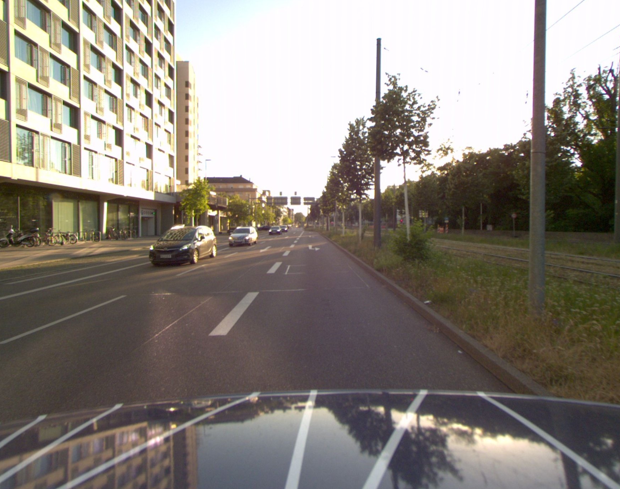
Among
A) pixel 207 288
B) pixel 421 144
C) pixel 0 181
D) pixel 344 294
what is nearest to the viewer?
pixel 344 294

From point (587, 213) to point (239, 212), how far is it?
44.4 metres

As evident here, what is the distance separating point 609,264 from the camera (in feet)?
37.0

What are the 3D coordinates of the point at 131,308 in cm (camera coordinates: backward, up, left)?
(-707, -136, 382)

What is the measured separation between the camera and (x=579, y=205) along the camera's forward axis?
32316mm

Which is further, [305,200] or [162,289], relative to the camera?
[305,200]

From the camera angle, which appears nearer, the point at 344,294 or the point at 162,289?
the point at 344,294

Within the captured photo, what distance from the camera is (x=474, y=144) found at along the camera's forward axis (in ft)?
236

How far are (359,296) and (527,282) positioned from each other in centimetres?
393

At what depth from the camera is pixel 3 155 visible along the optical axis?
18.8 metres

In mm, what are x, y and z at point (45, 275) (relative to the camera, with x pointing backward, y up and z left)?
(-12420, -1136, 9920)

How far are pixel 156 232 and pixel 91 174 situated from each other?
16290mm

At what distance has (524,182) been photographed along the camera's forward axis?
19243mm

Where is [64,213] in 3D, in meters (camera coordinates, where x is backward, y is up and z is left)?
(-70.32, 6.74, 52.78)

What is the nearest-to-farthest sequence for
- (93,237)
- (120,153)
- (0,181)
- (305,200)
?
(0,181) → (93,237) → (120,153) → (305,200)

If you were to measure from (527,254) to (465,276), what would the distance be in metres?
8.80

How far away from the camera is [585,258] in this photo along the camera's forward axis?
12.9 metres

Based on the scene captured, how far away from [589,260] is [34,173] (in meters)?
29.7

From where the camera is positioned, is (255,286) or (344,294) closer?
(344,294)

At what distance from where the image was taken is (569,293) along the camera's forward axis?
620cm

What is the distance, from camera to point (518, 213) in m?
38.0

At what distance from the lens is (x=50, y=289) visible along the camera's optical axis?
958 centimetres

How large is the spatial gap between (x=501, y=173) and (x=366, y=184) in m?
28.1
